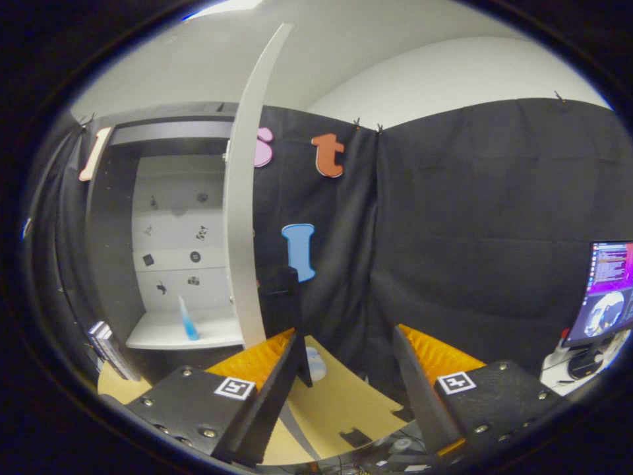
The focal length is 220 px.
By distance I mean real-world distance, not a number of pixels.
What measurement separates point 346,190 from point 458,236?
722 millimetres

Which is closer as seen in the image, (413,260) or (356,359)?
(413,260)

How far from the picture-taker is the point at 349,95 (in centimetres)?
170.6

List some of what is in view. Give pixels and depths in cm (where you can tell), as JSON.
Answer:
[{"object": "lit monitor", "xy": [618, 289]}, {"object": "tan tabletop", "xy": [341, 402], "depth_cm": 50.9}, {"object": "pale back panel", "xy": [179, 224], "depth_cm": 64.0}, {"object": "cabinet", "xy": [117, 237]}, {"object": "small blue bottle", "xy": [187, 321], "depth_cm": 43.2}]

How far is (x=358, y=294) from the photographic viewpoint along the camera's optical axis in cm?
133.8

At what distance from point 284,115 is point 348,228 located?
87.1 cm

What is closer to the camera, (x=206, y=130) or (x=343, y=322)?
(x=206, y=130)

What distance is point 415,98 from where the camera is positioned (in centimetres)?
103.6

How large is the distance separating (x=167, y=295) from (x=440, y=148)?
137.7cm

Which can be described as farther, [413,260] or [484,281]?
[413,260]

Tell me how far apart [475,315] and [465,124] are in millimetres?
1025

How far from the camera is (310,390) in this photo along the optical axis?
23.22 inches

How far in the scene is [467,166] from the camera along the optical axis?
2.435 ft

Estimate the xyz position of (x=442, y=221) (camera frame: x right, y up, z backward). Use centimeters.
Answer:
(57.9, 8.9, -87.6)

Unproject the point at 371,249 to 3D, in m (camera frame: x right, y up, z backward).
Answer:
(0.349, -0.084, -1.344)

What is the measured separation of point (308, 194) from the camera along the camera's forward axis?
1.166 meters

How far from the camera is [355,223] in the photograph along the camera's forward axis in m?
1.278

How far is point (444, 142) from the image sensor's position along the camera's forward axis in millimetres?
838
